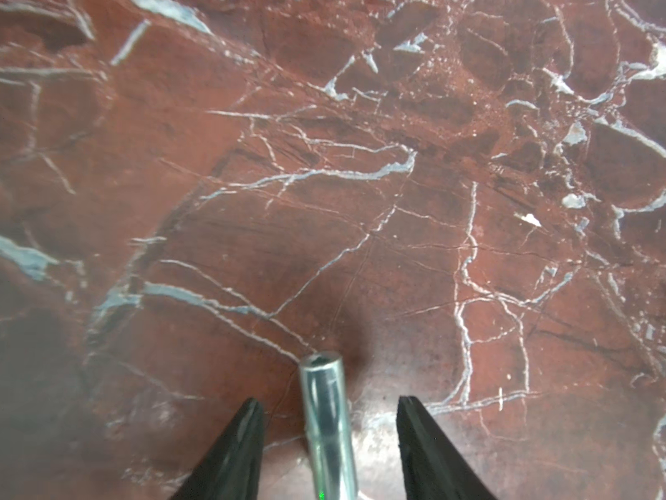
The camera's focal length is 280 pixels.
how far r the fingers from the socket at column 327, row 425 0.010 meters.
